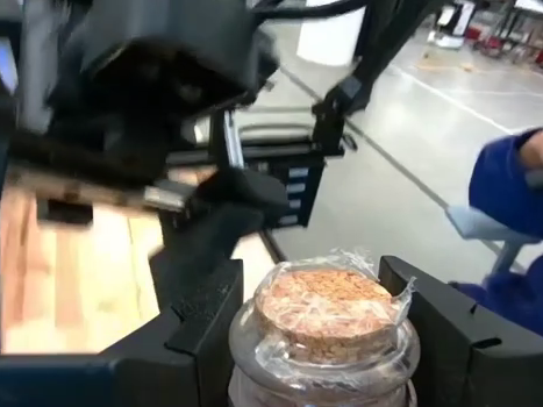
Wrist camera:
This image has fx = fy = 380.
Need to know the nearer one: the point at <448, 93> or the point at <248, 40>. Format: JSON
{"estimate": "point at <248, 40>"}
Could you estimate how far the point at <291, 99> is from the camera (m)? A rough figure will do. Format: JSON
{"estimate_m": 3.2}
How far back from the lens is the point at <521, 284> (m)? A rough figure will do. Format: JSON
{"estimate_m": 0.7}
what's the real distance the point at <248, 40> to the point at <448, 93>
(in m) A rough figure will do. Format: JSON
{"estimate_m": 4.5}
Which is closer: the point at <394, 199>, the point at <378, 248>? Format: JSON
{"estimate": "point at <378, 248>"}
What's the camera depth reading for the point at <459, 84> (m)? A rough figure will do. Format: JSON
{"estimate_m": 4.4}
